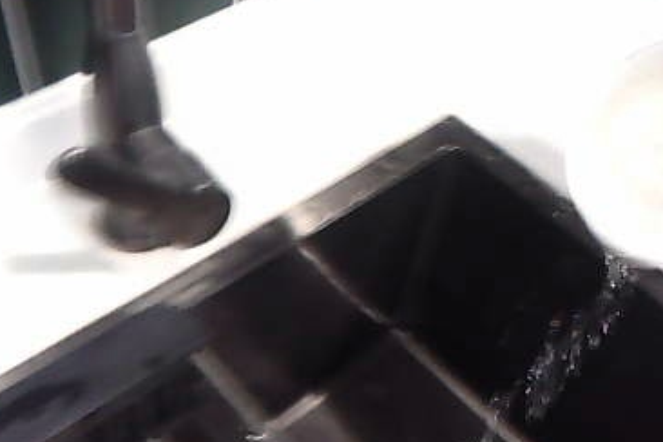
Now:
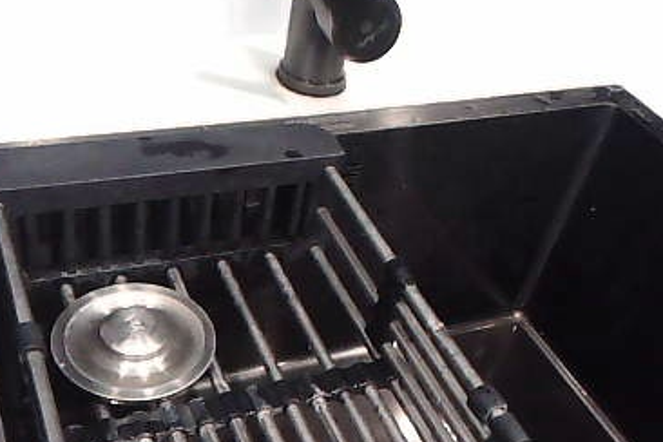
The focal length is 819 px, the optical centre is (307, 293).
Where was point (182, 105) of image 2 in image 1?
[5, 324]
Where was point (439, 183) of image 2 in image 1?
[302, 287]
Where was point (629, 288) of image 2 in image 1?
[504, 319]
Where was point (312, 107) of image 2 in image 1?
[151, 271]
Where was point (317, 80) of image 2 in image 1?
[145, 236]
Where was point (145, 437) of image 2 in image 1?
out of view
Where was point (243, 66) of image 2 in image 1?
[57, 230]
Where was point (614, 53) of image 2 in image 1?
[434, 59]
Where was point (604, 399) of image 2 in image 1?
[498, 411]
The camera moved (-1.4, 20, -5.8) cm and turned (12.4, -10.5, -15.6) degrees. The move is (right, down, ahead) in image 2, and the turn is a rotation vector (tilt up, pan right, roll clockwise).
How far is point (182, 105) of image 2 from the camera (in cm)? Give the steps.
Match in image 1: (5, 324)
Lens distortion: small
With the camera's turn undone = (5, 324) rotated by (-12.4, 10.5, 15.6) degrees = (140, 437)
Disparity in y = 437 - 105 = 332 px
Pixels from centre = 437 - 293 = 144 px
Depth = (focal length * move down - pixels from centre * move ahead) / disparity = (819 * 20 - 144 * (-5.8)) / 332 = (16380 - (-835.2)) / 332 = 17215.2 / 332 = 51.9 cm
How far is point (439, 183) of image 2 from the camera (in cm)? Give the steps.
Match in image 1: (302, 287)
Lens distortion: small
With the camera's turn undone = (302, 287) rotated by (-12.4, 10.5, 15.6) degrees = (431, 486)
Disparity in y = 486 - 183 = 303 px
Pixels from centre = 486 - 293 = 193 px
Depth = (focal length * move down - pixels from centre * move ahead) / disparity = (819 * 20 - 193 * (-5.8)) / 303 = (16380 - (-1119.4)) / 303 = 17499.4 / 303 = 57.8 cm
